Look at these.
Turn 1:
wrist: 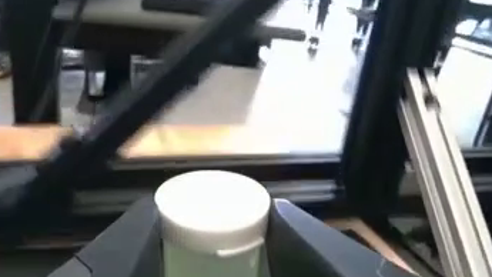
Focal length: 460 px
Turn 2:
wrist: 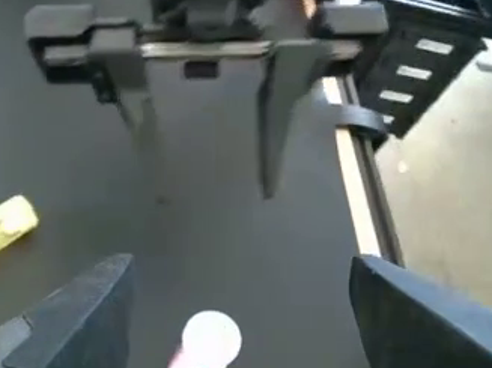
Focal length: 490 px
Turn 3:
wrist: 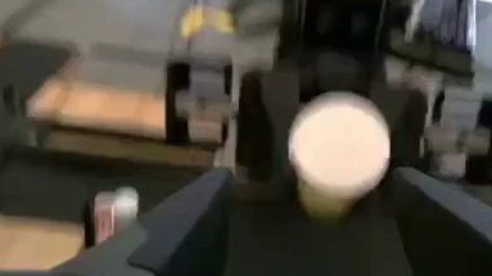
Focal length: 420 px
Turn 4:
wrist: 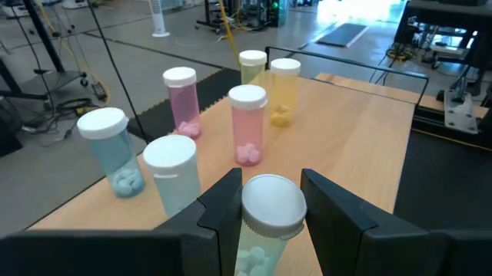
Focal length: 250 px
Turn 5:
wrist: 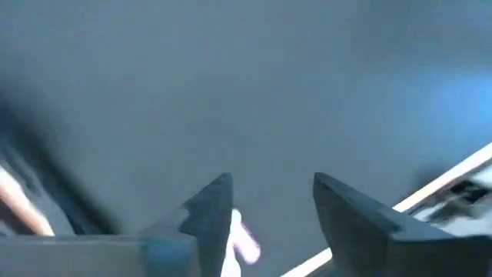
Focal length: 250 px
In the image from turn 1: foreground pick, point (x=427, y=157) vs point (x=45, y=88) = Point (x=427, y=157)
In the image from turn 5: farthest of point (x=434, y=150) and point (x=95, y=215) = Point (x=434, y=150)
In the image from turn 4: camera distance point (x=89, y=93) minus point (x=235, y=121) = 216.9 cm
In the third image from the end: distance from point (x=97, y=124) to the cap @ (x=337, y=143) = 58.0 cm
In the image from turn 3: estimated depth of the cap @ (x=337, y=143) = 11.1 cm
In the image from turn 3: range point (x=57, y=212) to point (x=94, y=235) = 20.9 cm
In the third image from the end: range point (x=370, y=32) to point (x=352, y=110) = 13.1 cm
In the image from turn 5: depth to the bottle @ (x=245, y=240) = 31.8 cm
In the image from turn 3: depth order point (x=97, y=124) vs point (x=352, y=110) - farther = Point (x=97, y=124)
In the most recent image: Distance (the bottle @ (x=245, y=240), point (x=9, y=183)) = 25.4 cm
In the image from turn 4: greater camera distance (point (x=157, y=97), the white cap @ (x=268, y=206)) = Point (x=157, y=97)
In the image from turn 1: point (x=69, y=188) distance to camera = 24.4 cm
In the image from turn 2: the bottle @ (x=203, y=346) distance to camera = 22.4 cm
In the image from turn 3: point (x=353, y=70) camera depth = 22.3 cm
